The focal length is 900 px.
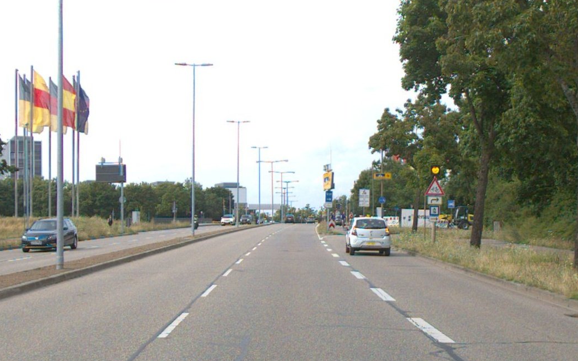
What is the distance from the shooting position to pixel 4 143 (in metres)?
78.1

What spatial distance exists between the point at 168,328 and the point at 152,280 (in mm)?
8972

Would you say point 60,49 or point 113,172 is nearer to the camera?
point 60,49

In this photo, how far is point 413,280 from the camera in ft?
74.3

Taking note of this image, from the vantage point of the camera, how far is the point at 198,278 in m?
22.5

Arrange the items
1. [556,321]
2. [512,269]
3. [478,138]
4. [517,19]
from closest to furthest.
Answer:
1. [556,321]
2. [517,19]
3. [512,269]
4. [478,138]

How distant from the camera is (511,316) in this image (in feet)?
47.8

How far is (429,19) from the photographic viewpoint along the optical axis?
32.2 meters

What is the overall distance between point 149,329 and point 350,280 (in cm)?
1046

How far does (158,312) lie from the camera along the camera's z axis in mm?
14525

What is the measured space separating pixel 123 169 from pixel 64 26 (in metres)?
55.2

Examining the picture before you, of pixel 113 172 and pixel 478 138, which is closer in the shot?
pixel 478 138

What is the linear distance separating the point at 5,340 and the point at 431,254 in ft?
80.2

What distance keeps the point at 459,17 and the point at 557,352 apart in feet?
41.2

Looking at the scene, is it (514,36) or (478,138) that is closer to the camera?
(514,36)

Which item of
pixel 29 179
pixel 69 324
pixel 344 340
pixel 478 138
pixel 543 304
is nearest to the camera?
pixel 344 340

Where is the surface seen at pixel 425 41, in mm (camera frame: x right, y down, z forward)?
(4891, -4748, 32247)

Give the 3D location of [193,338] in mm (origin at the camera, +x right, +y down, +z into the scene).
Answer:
(-1232, 1941, 11477)

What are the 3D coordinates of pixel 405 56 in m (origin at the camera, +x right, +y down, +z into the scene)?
(4.13, -4.19, 31.94)

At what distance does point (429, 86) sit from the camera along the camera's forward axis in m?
32.6

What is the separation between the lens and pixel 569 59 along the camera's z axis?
76.0ft

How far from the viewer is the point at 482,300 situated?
17574mm

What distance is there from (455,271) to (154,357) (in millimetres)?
17535
